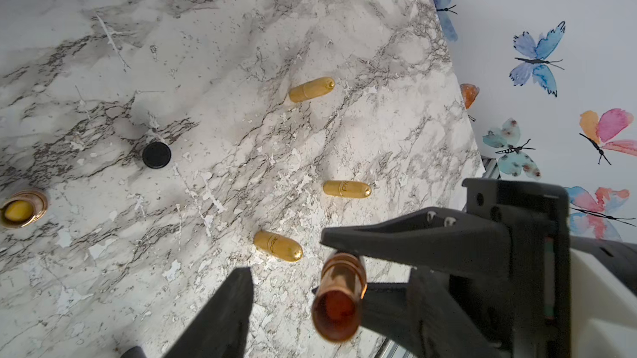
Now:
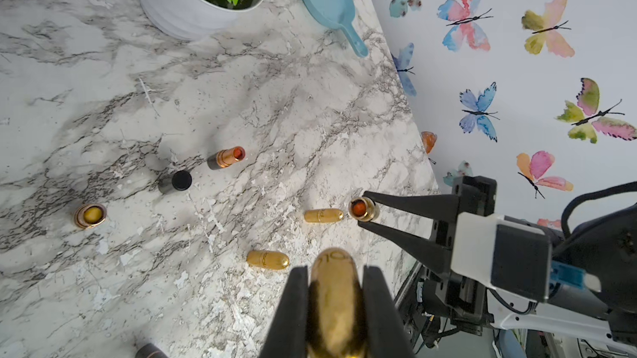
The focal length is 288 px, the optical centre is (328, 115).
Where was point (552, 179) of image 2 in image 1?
[625, 142]
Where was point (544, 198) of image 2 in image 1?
[610, 164]
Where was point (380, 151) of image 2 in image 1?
[413, 108]
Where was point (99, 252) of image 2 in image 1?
[59, 246]
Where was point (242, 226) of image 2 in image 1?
[247, 203]
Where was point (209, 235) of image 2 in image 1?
[205, 216]
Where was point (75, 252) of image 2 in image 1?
[24, 248]
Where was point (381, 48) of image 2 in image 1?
out of view
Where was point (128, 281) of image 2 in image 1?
[102, 277]
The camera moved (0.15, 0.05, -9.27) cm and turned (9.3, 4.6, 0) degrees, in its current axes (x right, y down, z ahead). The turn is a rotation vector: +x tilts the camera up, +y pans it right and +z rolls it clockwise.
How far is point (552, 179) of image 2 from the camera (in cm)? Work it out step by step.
In image 1: (625, 142)
Lens distortion: small
Corrected for the turn = (625, 142) rotated by (-9.3, -4.6, 0) degrees = (588, 186)
Shift in x = 588 − 552 = 36 px
Pixels from centre = 588 − 328 = 260 px
Depth = (focal length × move right − pixels from centre × move ahead) / shift = (288 × 0.15 − 260 × (-9.27)) / 36 = (43.2 − (-2410.2)) / 36 = 2453.4 / 36 = 68.2 cm
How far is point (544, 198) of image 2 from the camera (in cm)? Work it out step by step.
In image 1: (610, 164)
Lens distortion: small
Corrected for the turn = (610, 164) rotated by (-9.3, -4.6, 0) degrees = (578, 208)
Shift in x = 578 − 544 = 34 px
Pixels from centre = 578 − 328 = 250 px
Depth = (focal length × move right − pixels from centre × move ahead) / shift = (288 × 0.15 − 250 × (-9.27)) / 34 = (43.2 − (-2317.5)) / 34 = 2360.7 / 34 = 69.4 cm
